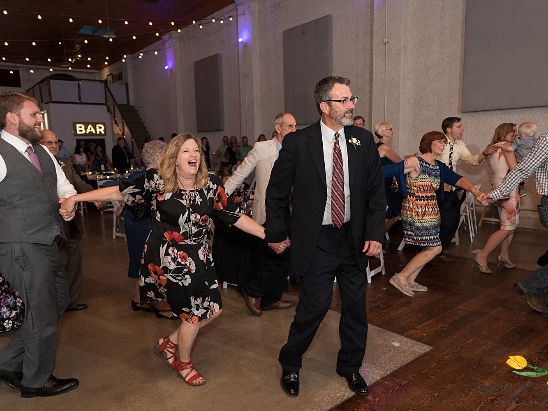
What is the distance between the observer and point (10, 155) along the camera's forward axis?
2.18 meters

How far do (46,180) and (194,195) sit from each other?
80 centimetres

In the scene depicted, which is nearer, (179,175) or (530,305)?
(179,175)

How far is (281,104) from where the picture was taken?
434 inches

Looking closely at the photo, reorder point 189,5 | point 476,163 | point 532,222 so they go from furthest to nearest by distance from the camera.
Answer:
point 189,5 > point 532,222 > point 476,163

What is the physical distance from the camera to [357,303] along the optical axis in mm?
2300

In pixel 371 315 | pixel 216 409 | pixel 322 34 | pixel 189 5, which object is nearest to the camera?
pixel 216 409

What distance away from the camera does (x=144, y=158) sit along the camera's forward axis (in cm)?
321

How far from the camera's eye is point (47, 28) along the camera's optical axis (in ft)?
44.2

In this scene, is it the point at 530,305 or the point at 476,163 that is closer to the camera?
the point at 530,305

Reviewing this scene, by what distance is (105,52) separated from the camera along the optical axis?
16995 mm

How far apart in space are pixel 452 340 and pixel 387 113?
598 centimetres

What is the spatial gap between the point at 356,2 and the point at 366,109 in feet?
7.23

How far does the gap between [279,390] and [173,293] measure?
32.0 inches

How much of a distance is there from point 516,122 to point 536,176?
4067mm

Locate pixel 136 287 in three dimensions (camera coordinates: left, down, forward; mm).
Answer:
(1245, 742, 3836)

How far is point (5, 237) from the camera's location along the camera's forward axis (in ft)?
7.18

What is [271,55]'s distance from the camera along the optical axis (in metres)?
11.1

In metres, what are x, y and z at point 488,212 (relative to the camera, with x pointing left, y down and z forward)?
(-3.79, 0.12, 7.40)

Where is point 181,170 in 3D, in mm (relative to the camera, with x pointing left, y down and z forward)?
(514, -193, 2354)

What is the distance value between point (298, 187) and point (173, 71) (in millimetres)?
14279

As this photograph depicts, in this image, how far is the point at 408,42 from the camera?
785 centimetres

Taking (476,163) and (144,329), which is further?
(476,163)
